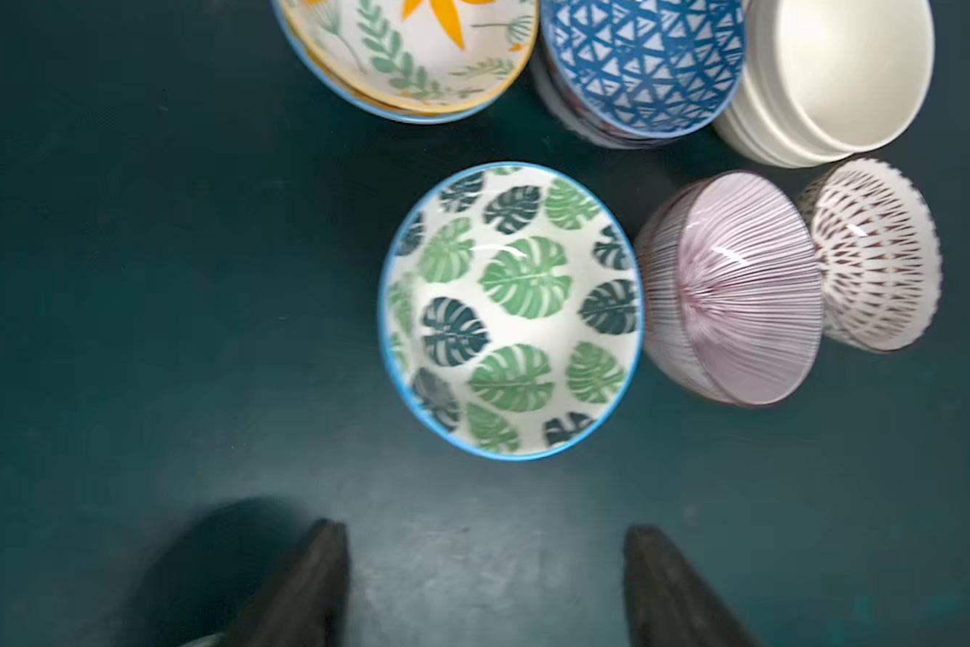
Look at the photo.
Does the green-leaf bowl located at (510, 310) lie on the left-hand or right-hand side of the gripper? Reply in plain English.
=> That's right.
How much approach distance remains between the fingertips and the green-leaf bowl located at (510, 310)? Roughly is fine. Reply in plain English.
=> 16 centimeters or so.
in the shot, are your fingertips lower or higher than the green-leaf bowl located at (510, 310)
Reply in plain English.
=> The fingertips are lower in the shot.
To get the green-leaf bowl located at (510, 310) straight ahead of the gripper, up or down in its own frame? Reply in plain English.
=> It's down in the gripper's frame.
